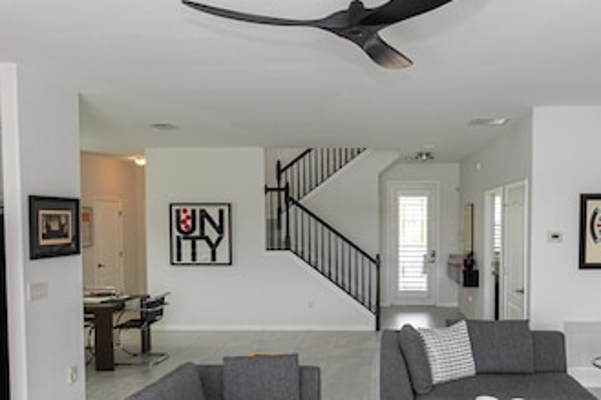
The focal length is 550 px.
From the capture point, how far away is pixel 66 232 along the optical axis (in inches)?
181

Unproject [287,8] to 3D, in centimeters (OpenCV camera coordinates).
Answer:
(-5, -97, 292)

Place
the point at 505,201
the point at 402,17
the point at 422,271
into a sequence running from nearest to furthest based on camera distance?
the point at 402,17
the point at 505,201
the point at 422,271

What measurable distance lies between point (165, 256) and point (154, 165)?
4.57 ft

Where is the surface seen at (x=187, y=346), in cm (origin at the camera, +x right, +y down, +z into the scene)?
(-151, 200, 747)

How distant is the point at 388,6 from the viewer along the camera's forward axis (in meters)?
2.11

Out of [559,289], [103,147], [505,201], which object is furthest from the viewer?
[103,147]

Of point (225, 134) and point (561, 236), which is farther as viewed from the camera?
point (225, 134)

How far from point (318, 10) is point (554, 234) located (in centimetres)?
344

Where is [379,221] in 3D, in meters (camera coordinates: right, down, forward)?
(1.43, 0.41, 9.70)

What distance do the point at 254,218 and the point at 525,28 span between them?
5823 millimetres

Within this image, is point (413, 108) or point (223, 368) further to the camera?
point (413, 108)

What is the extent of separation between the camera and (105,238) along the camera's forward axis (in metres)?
9.52

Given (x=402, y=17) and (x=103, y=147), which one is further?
(x=103, y=147)

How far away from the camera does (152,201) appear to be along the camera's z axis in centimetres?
864

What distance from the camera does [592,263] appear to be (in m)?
4.99

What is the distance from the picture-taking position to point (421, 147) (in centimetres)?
804

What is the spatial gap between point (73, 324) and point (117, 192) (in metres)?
5.59

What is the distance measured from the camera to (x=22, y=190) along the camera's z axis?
4154mm

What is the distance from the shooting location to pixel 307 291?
27.4 feet

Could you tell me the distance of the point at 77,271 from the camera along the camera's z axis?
4822 millimetres

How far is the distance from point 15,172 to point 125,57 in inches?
45.3

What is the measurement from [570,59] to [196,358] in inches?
208
